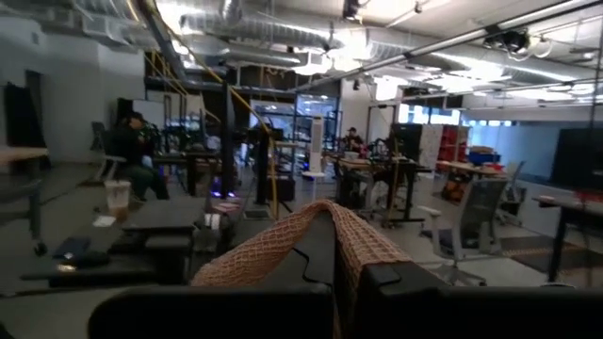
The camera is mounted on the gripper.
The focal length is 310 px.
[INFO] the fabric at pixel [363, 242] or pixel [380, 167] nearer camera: The fabric at pixel [363, 242].
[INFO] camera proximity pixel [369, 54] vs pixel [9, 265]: Pixel [9, 265].
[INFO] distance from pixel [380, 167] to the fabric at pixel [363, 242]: 4.72 m.
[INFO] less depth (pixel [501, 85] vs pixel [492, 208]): Pixel [492, 208].
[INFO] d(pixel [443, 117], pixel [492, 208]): 3.23 m.
